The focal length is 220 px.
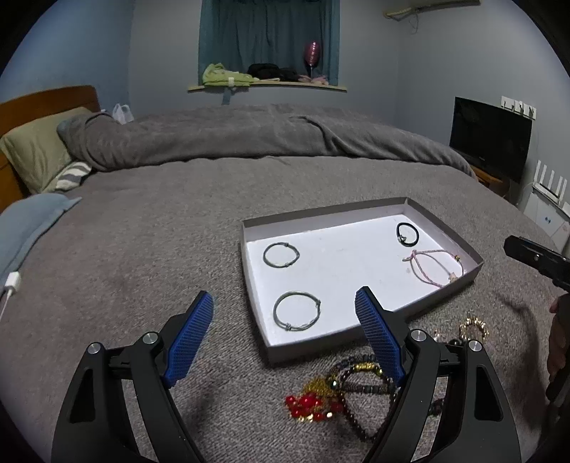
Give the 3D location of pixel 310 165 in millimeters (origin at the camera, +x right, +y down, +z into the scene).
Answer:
(72, -199, 597)

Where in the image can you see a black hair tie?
[407,234]

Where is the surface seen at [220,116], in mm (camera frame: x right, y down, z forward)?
(-319, -589, 939)

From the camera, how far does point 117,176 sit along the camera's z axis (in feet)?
1.873

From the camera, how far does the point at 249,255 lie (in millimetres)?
284

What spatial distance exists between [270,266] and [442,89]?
2.090 meters

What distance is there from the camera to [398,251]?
11.11 inches

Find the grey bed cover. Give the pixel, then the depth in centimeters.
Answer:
(150, 242), 29.9 centimeters

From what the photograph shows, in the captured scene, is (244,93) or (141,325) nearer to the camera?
(141,325)

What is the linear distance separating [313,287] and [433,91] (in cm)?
217.3

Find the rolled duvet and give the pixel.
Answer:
[232, 136]

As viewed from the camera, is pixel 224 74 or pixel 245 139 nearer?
pixel 245 139

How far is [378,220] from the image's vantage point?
1.139 feet

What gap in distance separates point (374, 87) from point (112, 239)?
104.35 inches

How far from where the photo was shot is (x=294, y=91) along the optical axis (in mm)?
1875

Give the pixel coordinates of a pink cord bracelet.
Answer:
(433, 267)

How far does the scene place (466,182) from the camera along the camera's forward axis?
59.4cm

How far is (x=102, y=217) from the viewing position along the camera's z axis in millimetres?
360

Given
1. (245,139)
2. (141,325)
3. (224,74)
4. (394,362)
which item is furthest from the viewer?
(224,74)

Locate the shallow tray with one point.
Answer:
[338,285]

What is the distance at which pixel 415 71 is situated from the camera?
1.470m

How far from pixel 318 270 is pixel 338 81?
2.361 meters
